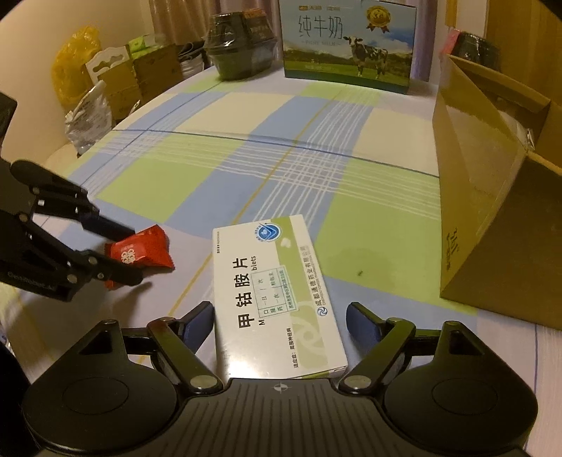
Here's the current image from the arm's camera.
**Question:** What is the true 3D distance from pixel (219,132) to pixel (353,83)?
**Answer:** Approx. 29.8 cm.

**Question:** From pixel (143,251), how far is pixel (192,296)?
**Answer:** Approx. 5.4 cm.

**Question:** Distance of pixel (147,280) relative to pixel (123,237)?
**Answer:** Approx. 4.6 cm.

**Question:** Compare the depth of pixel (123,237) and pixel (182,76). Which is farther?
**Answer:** Pixel (182,76).

